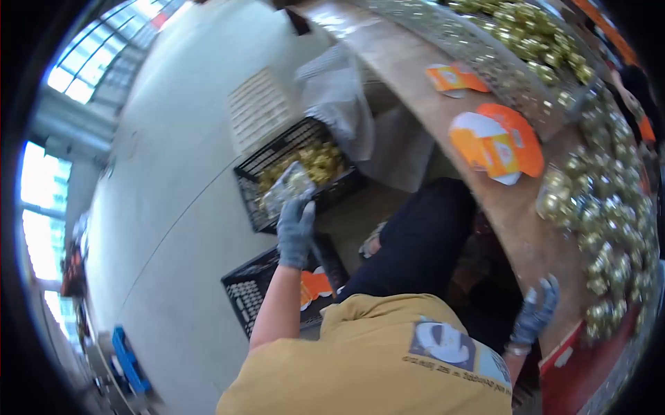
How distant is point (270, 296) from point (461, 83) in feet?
2.01

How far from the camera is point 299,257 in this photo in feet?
1.22

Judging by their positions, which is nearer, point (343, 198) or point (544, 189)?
point (544, 189)

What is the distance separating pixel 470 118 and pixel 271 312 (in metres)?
0.55

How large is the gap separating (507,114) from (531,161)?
115 millimetres

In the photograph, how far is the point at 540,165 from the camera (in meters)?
0.32

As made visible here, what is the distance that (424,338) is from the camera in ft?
0.70

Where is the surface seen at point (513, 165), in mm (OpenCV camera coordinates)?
(328, -92, 327)

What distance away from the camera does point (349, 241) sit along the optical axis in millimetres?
973

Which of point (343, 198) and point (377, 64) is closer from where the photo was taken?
point (377, 64)

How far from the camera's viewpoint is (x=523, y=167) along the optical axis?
1.064 ft

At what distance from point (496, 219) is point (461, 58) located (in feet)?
1.33

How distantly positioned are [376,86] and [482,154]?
0.68 metres

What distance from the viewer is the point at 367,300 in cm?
39.6

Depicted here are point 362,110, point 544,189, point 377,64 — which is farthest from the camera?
point 362,110

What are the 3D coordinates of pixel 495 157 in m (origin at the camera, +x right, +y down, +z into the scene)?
(0.282, -0.103, 0.332)

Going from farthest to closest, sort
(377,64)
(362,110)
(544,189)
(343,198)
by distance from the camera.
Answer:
1. (343,198)
2. (362,110)
3. (377,64)
4. (544,189)

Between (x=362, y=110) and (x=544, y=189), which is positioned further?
(x=362, y=110)

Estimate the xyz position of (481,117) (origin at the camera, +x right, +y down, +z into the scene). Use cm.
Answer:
(27.7, -19.6, 35.4)

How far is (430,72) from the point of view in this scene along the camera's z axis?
0.40 metres

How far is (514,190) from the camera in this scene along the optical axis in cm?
33.6

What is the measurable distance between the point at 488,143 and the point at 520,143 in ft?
0.28

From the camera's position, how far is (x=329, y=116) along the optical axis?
0.71m
